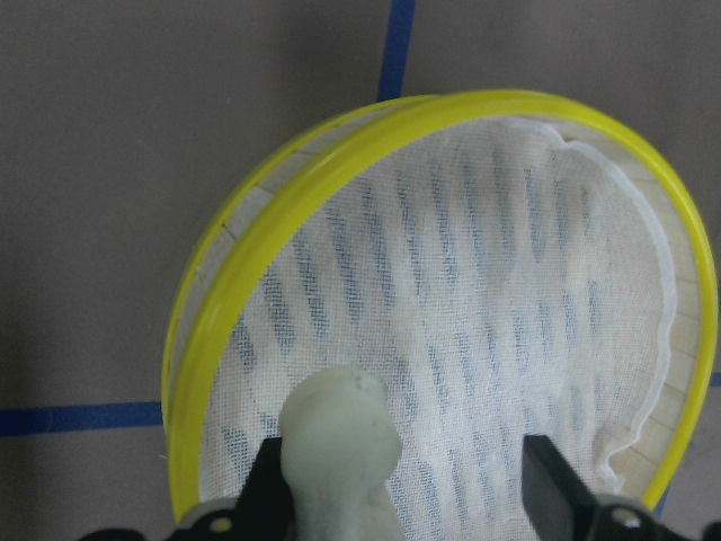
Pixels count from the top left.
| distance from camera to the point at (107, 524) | 20.2 cm. |
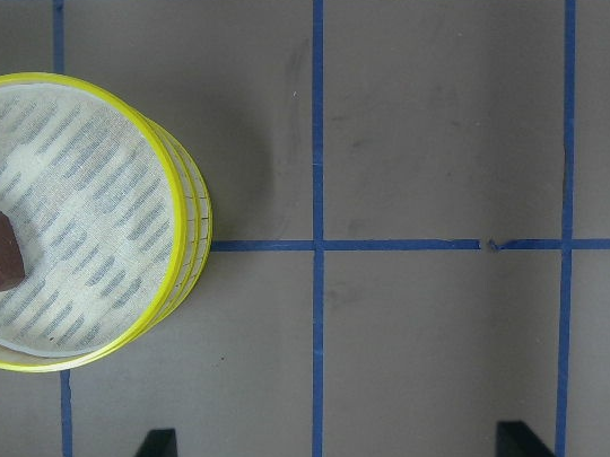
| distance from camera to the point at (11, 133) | 40.2 cm. |
